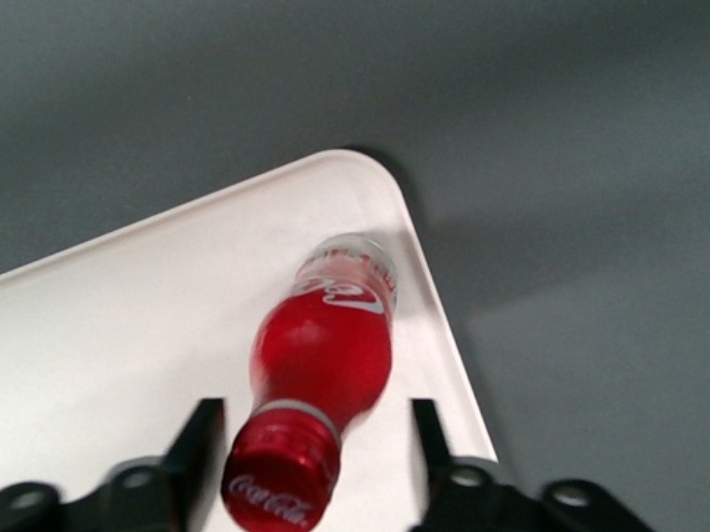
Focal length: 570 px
Q1. Depth estimate for the tray at x=88, y=350, please.
A1. 328 millimeters.

Q2. Is pixel x=163, y=443 nearer the camera than the bottle at x=322, y=350, or is it the reverse?
A2. The bottle at x=322, y=350.

Q3. What distance separates pixel x=529, y=341 from the camera?
A3. 312 millimeters.

Q4. Identify the one closer to the camera: pixel x=0, y=341 or pixel x=675, y=110.
A4. Pixel x=675, y=110.

Q5. What's the depth to pixel x=341, y=526?
A5. 344 millimeters.

